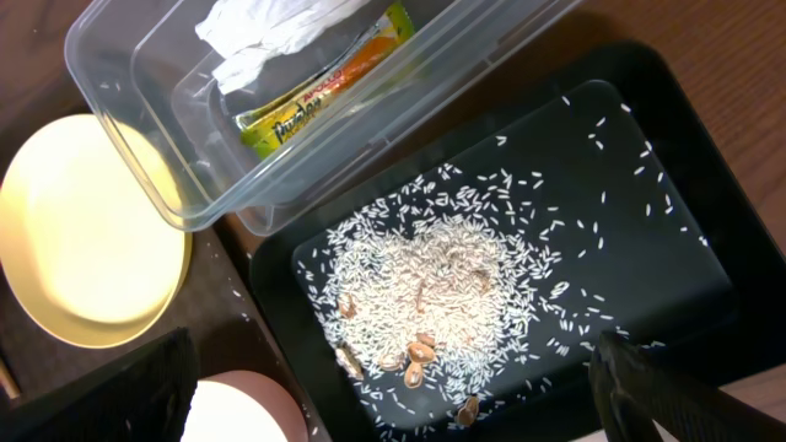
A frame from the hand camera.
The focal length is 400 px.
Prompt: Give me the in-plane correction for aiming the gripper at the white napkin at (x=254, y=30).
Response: Left by 0.09 meters; up by 0.08 meters.

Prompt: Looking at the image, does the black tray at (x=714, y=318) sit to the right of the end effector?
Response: Yes.

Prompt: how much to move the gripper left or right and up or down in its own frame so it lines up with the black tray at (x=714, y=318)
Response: Right by 0.19 meters; down by 0.08 meters.

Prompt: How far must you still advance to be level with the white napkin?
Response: 0.22 meters.

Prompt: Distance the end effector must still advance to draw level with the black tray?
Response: 0.12 meters.

